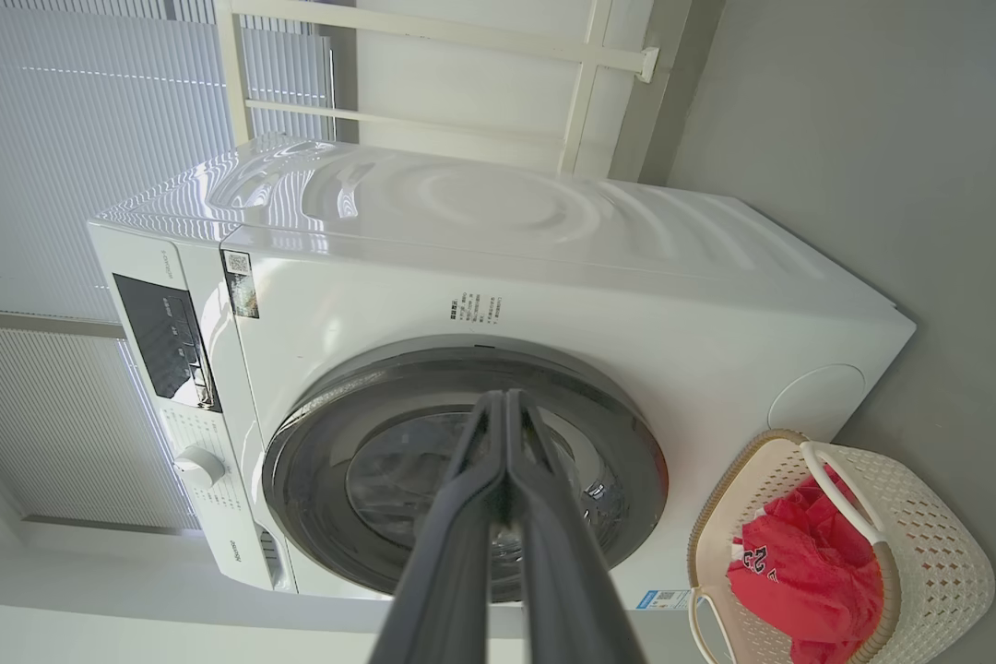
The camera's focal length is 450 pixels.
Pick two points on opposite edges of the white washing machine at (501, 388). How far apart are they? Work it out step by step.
Real size ≈ 76.4 cm
Edge pixels: (134, 347), (840, 426)
Size in pixels = √((840 - 134)² + (426 - 347)²) = 710 px
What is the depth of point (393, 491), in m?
0.565
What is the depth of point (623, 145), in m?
1.185
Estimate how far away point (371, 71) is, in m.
1.078
